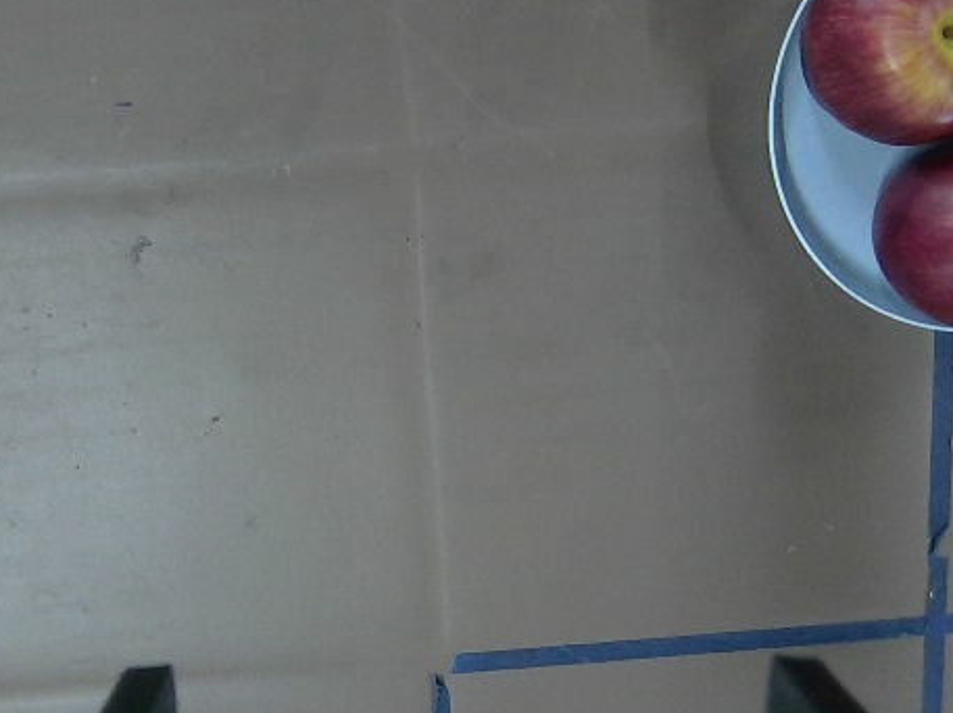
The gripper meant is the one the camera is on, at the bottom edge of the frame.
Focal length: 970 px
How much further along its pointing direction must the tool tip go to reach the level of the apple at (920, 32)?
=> That'd be 19.3 centimetres.
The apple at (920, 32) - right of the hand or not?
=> Yes.
